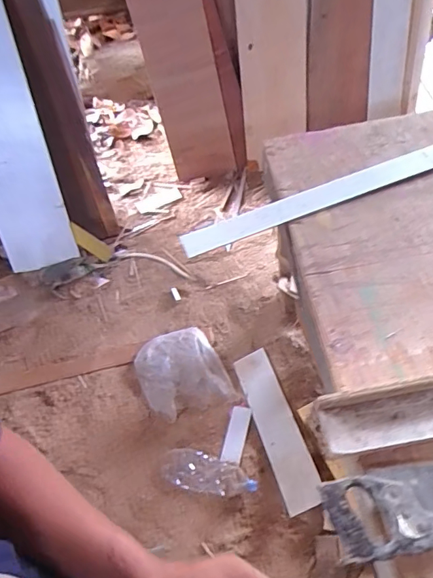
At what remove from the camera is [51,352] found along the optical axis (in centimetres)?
187.3

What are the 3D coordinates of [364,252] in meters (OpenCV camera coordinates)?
(0.316, -0.076, 0.939)

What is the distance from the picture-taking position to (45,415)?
169.9cm

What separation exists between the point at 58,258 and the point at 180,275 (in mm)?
629

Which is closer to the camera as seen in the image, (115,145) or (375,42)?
(375,42)

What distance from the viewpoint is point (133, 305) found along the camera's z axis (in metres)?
1.960

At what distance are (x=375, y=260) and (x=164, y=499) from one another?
1058 mm

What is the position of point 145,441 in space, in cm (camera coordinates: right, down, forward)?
(-25.1, 54.8, 159.0)

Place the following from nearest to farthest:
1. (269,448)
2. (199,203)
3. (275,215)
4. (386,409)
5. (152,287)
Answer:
(386,409), (275,215), (269,448), (152,287), (199,203)

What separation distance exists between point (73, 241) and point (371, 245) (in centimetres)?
160.2

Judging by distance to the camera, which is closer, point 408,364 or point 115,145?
point 408,364

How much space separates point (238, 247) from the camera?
6.622 ft

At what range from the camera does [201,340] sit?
5.807ft

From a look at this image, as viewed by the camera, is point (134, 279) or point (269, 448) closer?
point (269, 448)

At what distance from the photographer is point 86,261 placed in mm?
2076

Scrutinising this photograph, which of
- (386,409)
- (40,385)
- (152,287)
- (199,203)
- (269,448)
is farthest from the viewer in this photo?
(199,203)

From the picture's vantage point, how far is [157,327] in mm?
1880

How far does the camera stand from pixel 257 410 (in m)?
1.571

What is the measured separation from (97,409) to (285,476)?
73.7 centimetres

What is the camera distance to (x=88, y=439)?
5.319ft

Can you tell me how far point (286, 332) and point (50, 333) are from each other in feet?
3.284

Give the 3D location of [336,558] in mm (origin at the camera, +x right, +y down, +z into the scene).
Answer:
(350, 787, 1233)

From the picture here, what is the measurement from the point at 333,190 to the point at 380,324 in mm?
371
